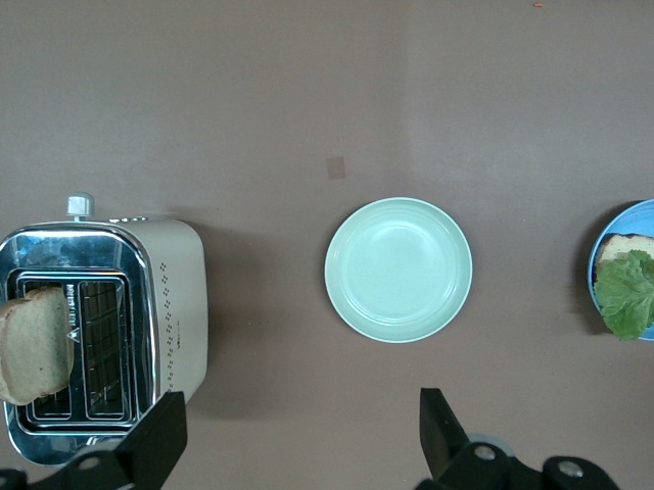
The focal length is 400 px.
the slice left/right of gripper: left
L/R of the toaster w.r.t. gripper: left
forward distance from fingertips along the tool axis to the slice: 20.1 cm
